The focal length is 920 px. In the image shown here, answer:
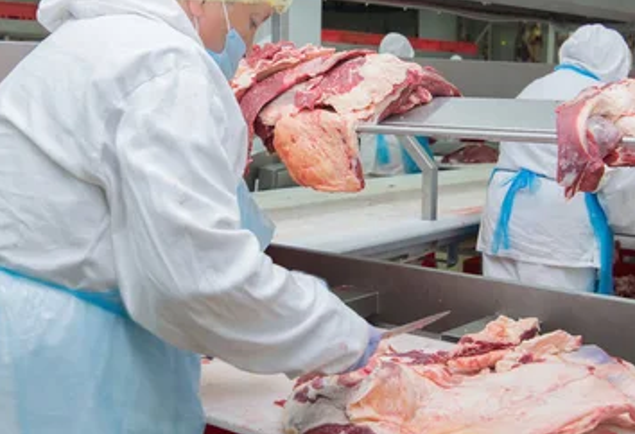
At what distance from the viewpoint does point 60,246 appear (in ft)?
5.07

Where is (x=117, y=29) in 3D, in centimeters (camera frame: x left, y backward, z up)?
(34, -157, 32)

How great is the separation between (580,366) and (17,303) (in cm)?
120

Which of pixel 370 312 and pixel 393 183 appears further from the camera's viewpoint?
pixel 393 183

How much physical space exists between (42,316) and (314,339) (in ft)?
1.54

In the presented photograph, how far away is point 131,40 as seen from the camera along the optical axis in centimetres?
154

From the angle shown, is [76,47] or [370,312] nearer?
[76,47]

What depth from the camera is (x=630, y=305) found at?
2344mm

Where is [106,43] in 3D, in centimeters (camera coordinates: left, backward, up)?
(36, -154, 29)

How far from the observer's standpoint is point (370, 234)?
3638mm

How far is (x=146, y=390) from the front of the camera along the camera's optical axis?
166 centimetres

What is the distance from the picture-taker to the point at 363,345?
5.44 ft

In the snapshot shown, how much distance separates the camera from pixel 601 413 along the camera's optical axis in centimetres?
172

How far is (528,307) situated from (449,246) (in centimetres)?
169

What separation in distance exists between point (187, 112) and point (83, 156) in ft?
0.63

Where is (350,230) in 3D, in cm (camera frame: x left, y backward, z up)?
(-13, -370, -5)

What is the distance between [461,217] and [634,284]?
0.96 metres

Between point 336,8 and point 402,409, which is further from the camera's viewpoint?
point 336,8

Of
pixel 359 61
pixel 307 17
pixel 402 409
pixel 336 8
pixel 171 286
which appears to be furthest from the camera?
pixel 336 8

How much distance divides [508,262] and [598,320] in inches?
63.7

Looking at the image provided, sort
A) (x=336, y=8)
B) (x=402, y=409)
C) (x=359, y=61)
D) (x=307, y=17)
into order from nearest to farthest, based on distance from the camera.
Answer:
(x=402, y=409) → (x=359, y=61) → (x=307, y=17) → (x=336, y=8)

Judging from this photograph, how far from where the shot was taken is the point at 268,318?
1.54 m

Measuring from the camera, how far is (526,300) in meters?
2.56
